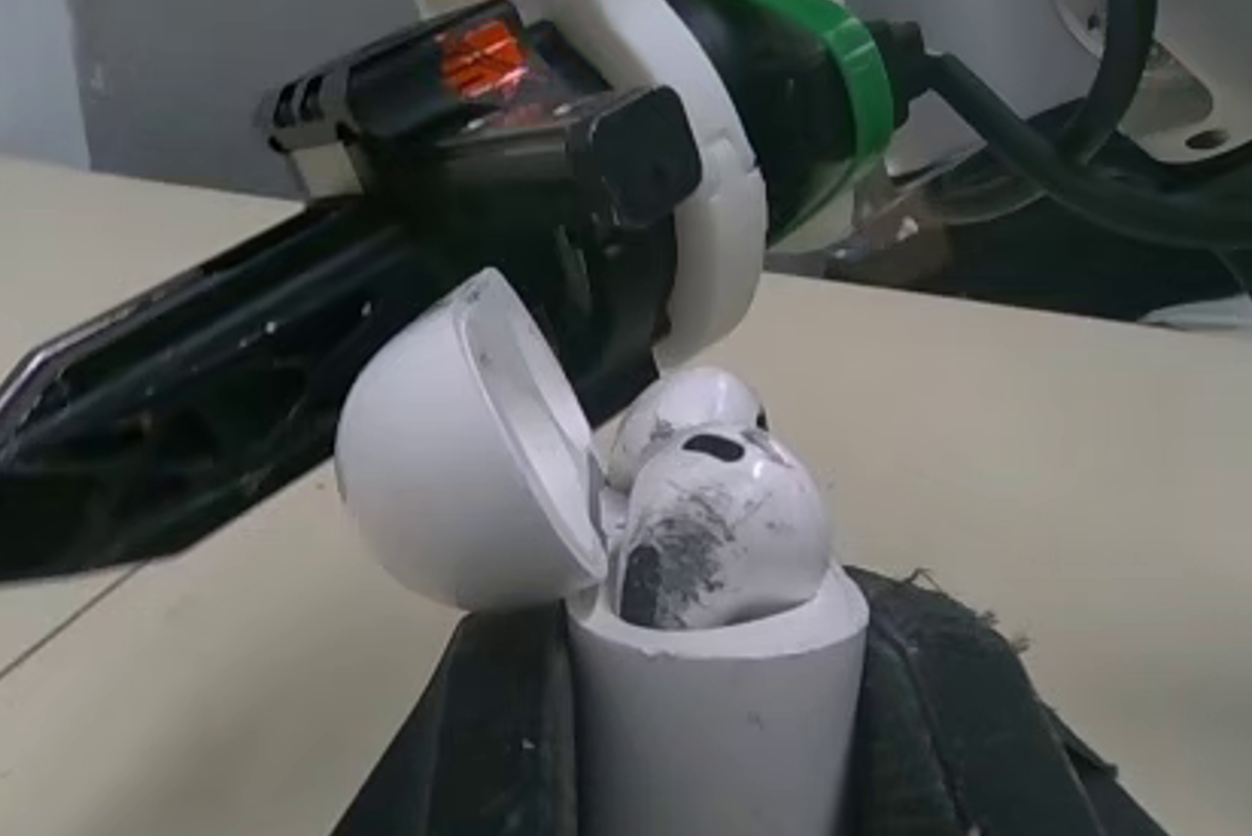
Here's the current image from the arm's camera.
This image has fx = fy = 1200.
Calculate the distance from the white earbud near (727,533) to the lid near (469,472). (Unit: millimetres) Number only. 17
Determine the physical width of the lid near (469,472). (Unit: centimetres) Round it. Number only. 2
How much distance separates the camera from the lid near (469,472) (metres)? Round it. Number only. 0.08
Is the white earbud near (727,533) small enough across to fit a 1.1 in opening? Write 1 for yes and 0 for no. 1
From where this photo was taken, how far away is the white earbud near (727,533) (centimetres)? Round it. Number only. 8
